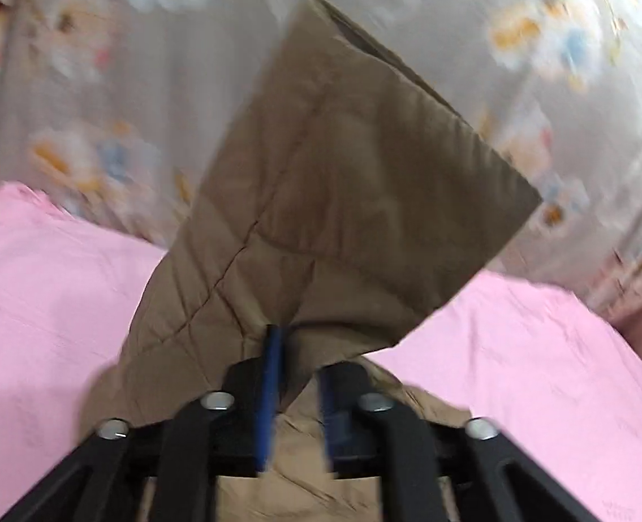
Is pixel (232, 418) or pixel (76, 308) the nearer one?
pixel (232, 418)
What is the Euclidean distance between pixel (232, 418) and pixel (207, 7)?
504 mm
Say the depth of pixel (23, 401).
286 mm
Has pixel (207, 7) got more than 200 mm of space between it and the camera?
yep
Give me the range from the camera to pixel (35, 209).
504 mm
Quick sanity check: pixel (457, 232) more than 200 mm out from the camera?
nope
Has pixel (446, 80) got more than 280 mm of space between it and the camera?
yep
